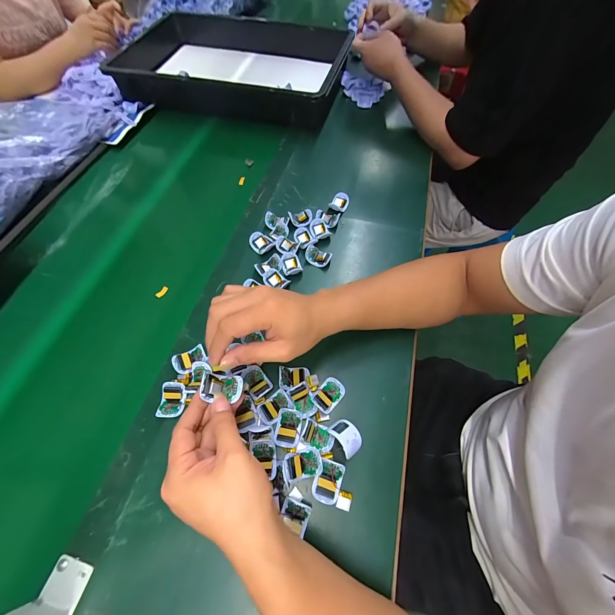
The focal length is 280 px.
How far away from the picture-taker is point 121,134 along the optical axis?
0.65 m

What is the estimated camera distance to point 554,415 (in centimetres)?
26.7

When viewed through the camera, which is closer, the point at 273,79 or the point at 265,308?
the point at 265,308

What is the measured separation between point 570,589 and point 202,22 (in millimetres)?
1275

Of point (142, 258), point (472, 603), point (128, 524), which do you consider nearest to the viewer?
point (128, 524)

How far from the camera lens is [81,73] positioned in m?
0.71

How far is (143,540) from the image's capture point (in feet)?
0.98

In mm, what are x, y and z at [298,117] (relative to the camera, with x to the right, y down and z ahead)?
(-21, -448, 664)

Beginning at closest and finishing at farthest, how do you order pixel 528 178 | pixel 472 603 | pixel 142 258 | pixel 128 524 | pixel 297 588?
pixel 297 588 < pixel 128 524 < pixel 472 603 < pixel 528 178 < pixel 142 258

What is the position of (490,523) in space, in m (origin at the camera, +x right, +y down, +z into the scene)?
(0.214, 0.252, 0.328)

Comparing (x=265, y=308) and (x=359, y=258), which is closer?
(x=265, y=308)

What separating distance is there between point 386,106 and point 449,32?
287 mm

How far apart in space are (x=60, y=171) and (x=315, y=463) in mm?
731

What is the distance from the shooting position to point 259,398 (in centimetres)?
35.6

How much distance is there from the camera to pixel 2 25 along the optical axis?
2.385 ft

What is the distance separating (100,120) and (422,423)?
3.128 feet

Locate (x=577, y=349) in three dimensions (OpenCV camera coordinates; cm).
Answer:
(24.0, 3.7, 25.0)

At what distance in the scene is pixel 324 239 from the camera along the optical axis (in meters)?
0.50

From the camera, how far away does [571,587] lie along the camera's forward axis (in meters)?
0.21

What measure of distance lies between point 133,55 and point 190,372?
1.02m

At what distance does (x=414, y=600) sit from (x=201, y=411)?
430 mm

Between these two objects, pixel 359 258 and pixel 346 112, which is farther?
pixel 346 112

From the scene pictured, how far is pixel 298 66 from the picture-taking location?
823 millimetres
